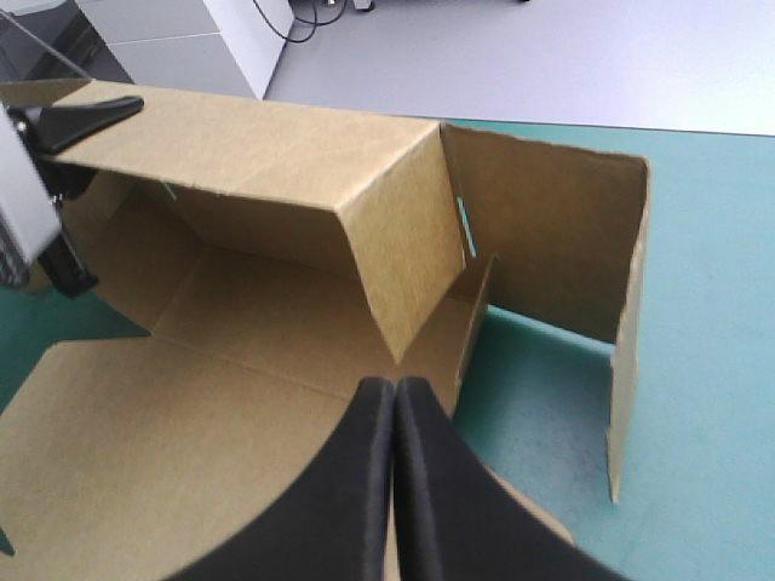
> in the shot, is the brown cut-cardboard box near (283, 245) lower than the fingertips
No.
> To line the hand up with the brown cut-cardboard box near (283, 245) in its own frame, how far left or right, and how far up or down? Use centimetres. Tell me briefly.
Move 8.9 centimeters left and 9.2 centimeters down.
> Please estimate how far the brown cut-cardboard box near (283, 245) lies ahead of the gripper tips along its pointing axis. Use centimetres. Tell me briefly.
Something like 37.6 centimeters.
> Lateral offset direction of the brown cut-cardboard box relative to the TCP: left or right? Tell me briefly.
Pretty sure it's left.
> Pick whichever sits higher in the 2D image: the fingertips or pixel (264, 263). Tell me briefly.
In the 2D image, pixel (264, 263) appears higher than the fingertips.
